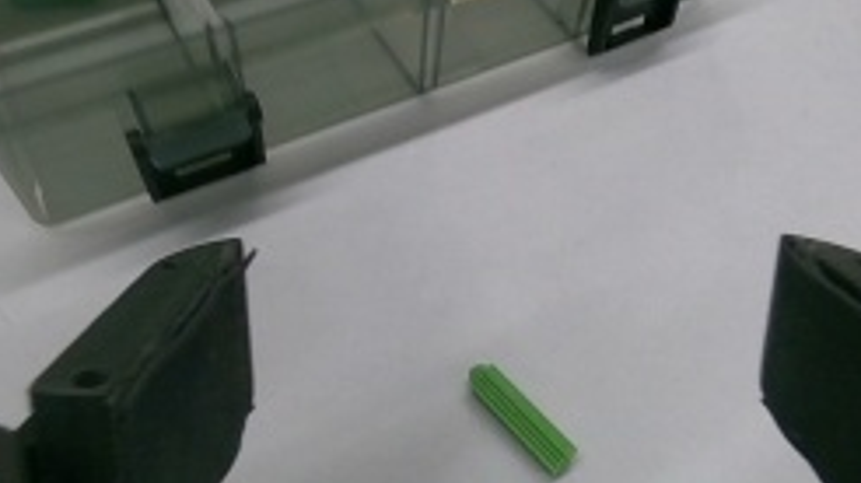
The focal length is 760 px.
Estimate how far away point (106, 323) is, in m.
0.078
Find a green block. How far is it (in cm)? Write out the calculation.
Position in the image: (498, 393)
Opposite edges: (473, 370), (569, 466)
Apparent size = √((569 − 473)² + (466 − 370)²) = 136 px
True size ≈ 2.6 cm
Depth = focal length × true size ÷ apparent size = 760 × 2.6 ÷ 136 = 14.5 cm
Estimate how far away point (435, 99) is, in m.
0.196
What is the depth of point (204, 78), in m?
0.148
